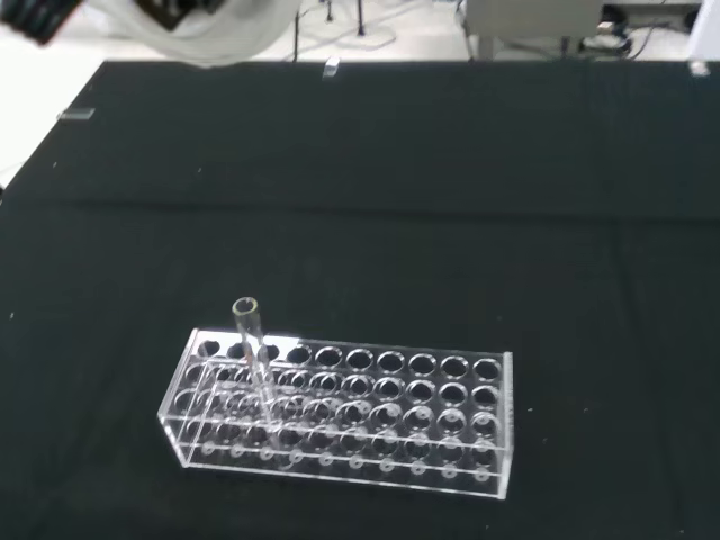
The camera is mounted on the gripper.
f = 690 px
What depth would a depth sensor at the camera report for the spot at x=359, y=349, in centimeters? Leave out the unit. 57.8
Is the spot at x=54, y=347 or the spot at x=456, y=161 the nearer one? spot at x=54, y=347
How far away from the viewer does the spot at x=405, y=163 sit, in centimeters? Leave out the unit. 80.9
Depth reading at the spot at x=569, y=350, in centimeters? Leave out the unit. 60.2
If I'm looking through this camera, how far away is the spot at x=668, y=325, in centimeters? Leave out the unit. 61.6
